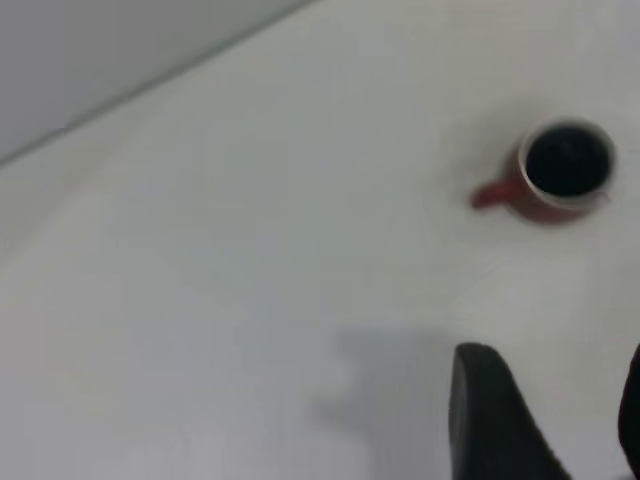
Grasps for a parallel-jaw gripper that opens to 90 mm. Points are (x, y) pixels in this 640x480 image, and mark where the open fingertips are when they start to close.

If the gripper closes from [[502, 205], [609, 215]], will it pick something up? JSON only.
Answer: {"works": false, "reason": "slips"}

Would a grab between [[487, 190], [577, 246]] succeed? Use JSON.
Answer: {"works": false, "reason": "slips"}

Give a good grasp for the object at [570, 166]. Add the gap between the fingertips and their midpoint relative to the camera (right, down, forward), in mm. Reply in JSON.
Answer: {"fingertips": [[519, 141], [579, 223]], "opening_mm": 90, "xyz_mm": [197, -58, 546]}

